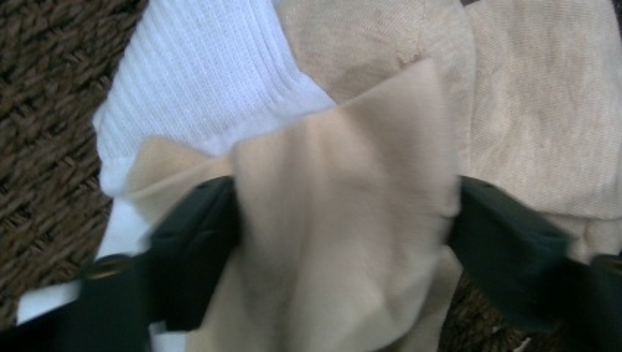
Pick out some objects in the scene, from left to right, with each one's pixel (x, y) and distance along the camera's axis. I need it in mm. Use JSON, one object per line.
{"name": "white ribbed sock", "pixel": [206, 77], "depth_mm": 98}
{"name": "beige sock", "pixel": [348, 47], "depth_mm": 100}
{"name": "beige sock", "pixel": [547, 118], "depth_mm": 119}

